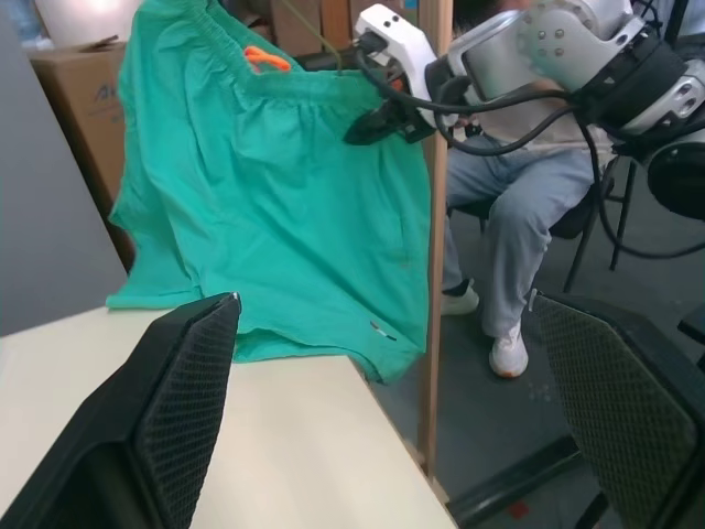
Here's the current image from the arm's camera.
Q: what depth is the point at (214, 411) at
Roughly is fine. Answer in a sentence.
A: The image puts the point at (214, 411) at a depth of 8 centimetres.
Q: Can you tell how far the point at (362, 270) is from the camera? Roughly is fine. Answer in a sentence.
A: Along the camera's viewing axis, the point at (362, 270) is 44 centimetres out.
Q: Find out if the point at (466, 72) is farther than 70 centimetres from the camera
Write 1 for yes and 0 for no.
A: 0
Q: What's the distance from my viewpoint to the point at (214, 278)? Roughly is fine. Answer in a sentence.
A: The estimated depth of the point at (214, 278) from the camera is 43 centimetres.
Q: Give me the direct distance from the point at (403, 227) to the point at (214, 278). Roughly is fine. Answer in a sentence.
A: The vector from the point at (403, 227) to the point at (214, 278) has a length of 19 centimetres.
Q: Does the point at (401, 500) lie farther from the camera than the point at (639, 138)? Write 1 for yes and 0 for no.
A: 0
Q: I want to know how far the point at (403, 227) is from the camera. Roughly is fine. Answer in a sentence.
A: The image puts the point at (403, 227) at a depth of 42 centimetres.
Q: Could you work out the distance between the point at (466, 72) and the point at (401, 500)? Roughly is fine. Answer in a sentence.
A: The point at (401, 500) lies at a distance from the point at (466, 72) of about 29 centimetres.
